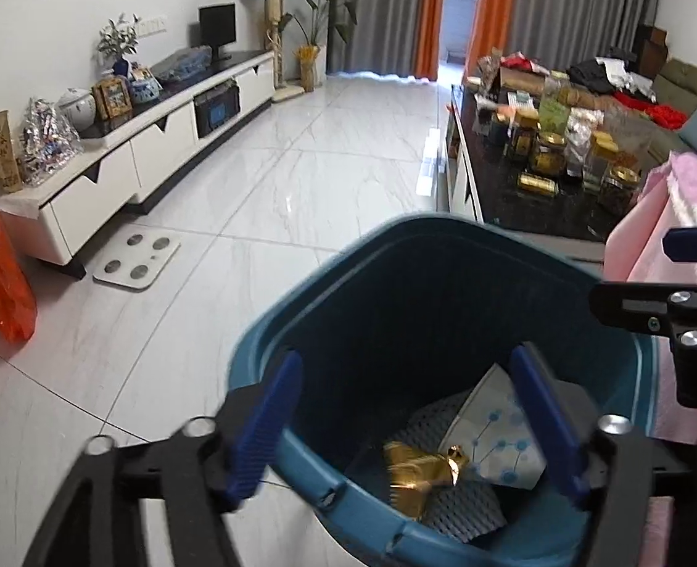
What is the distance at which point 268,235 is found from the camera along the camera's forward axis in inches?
52.36

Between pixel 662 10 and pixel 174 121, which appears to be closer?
pixel 174 121

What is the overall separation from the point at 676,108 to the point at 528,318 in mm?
2835

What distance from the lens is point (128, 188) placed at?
1.31 m

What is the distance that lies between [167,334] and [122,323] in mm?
172

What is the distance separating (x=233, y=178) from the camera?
1.68m

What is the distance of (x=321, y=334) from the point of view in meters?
0.20

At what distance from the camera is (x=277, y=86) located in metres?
2.76

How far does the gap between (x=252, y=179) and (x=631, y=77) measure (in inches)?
111.66

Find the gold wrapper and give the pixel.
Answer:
(424,474)

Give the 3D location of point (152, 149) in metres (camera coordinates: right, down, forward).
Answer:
(-0.863, -0.547, 1.406)

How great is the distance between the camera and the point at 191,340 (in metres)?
0.96

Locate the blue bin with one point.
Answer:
[304,446]

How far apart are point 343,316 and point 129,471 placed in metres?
0.15

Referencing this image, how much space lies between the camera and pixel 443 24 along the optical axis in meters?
2.97

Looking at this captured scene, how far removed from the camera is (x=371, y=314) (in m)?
0.23

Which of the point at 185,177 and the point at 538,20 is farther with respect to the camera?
the point at 538,20

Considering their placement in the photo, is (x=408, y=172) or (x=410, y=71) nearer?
(x=408, y=172)

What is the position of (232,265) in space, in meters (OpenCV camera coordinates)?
(-0.383, -0.054, 1.205)
